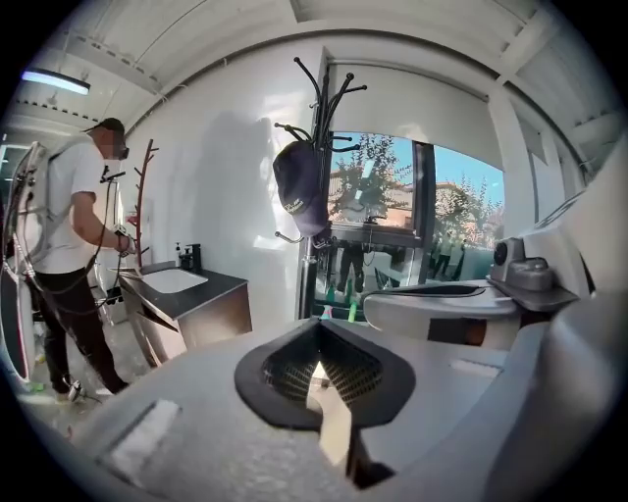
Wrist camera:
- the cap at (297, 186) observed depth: 36.8 centimeters
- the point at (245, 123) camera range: 71.7 centimeters
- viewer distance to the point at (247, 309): 80.1 centimeters
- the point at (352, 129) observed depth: 78.3 centimeters
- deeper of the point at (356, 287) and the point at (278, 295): the point at (356, 287)
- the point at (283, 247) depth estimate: 74.2 centimeters
